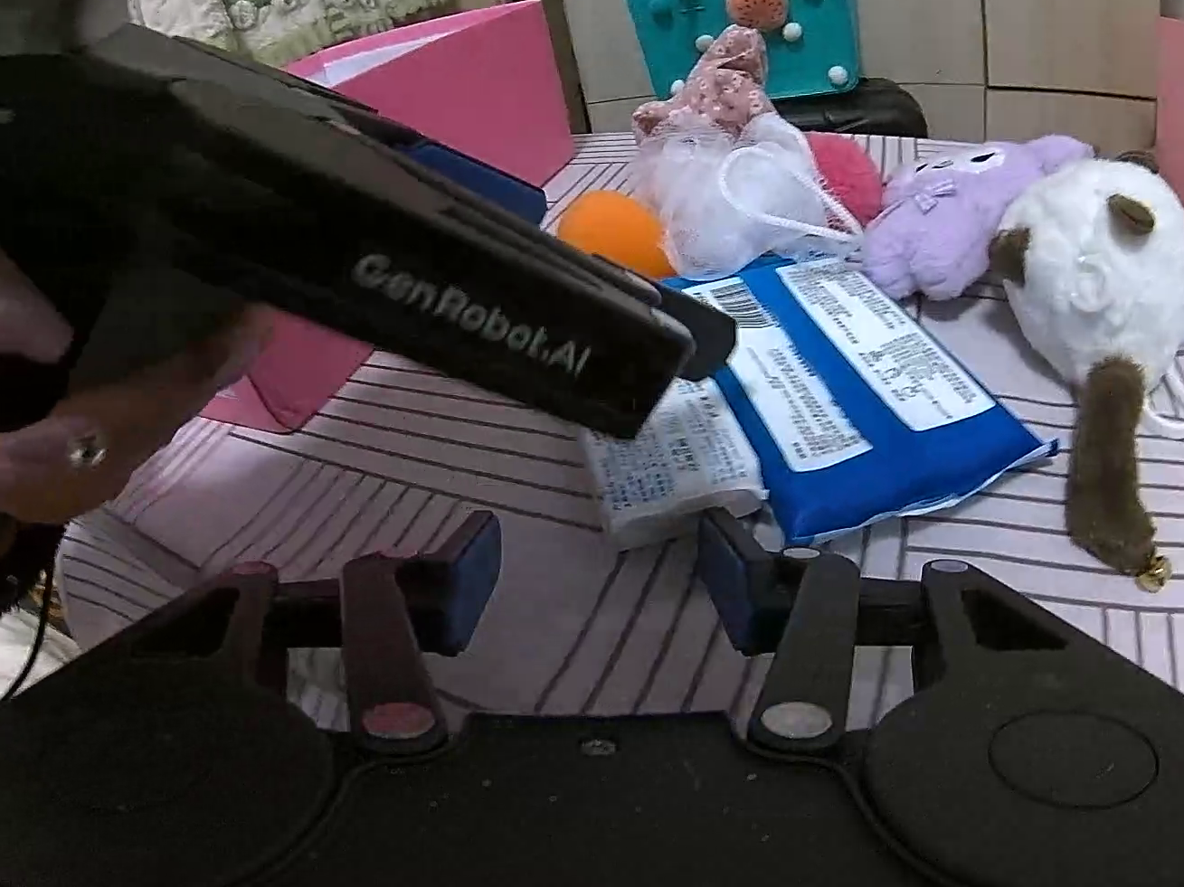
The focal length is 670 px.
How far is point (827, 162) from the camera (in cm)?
27.7
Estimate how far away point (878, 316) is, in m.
0.21
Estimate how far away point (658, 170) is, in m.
0.27
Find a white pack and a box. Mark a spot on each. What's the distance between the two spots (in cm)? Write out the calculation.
White pack: at (669, 462), depth ≈ 17.9 cm
Box: at (461, 82), depth ≈ 33.1 cm
Offset in the image plane ≈ 20.2 cm
Depth offset = 33.1 − 17.9 = 15.2 cm
Distance = √(offset in the image plane² + depth offset²) = √(20.2² + 15.2²) = 25.3 cm
